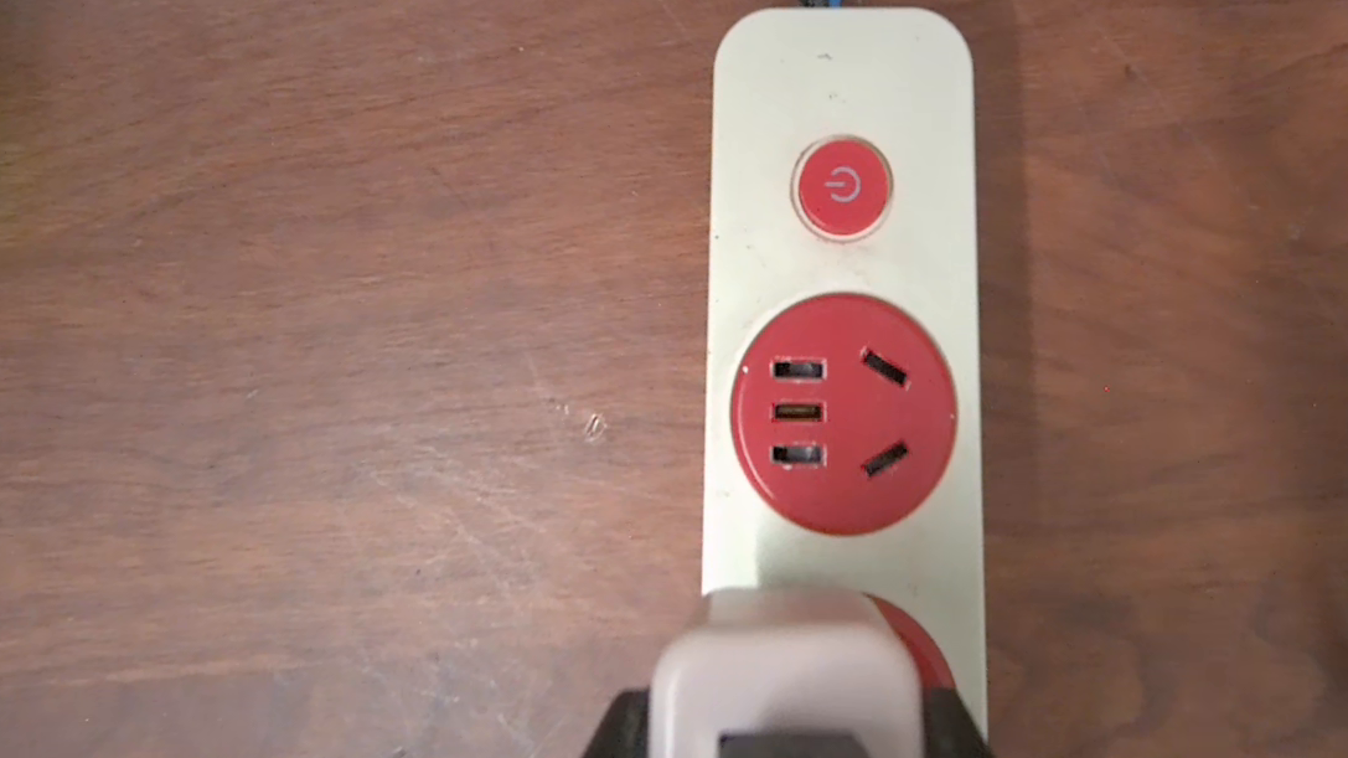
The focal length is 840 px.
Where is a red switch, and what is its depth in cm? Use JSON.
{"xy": [845, 174], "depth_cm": 14.5}
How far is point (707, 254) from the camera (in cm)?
16.8
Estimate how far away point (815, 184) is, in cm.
14.4
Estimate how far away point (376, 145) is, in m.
0.172
